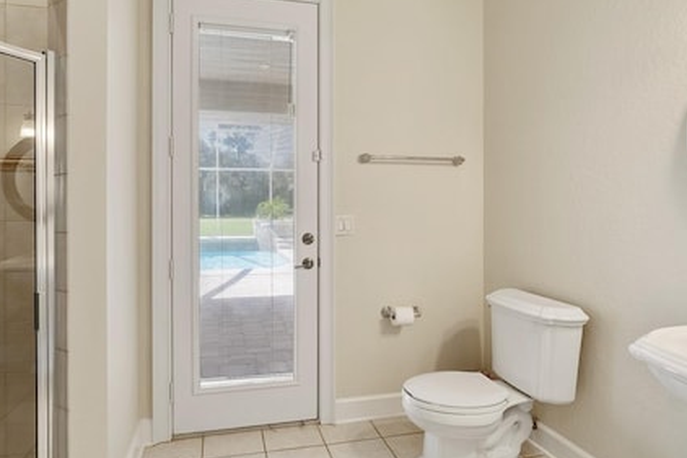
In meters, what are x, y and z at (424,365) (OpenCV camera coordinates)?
(0.43, 0.75, 2.50)

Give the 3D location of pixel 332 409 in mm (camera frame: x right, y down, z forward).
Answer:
(-68, 950, 2345)

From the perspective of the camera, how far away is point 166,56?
2.00 m

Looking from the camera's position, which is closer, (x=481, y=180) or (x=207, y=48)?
(x=207, y=48)

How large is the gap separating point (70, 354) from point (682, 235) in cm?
203

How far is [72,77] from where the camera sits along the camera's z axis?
4.22ft

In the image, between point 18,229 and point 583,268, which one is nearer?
point 18,229

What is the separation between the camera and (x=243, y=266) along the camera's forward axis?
2.19 meters

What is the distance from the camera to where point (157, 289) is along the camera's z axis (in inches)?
80.4

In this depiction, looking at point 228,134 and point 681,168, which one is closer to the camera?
point 681,168

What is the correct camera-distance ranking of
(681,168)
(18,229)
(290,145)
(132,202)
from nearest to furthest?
(18,229) < (681,168) < (132,202) < (290,145)

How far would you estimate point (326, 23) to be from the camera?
2.24 metres

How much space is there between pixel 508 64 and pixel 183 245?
190 centimetres

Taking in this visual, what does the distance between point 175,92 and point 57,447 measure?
1.52 metres

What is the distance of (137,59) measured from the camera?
195 centimetres

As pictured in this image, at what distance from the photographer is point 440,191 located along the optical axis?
2.48 metres

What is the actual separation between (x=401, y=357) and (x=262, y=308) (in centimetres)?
81

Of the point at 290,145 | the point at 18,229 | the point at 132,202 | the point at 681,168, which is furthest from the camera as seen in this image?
the point at 290,145

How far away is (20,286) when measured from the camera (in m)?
1.34

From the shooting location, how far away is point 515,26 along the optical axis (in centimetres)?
226

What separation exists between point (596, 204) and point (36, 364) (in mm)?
2128

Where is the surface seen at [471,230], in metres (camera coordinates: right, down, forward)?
(0.71, 0.00, 2.55)

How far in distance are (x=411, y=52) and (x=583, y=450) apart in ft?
6.72
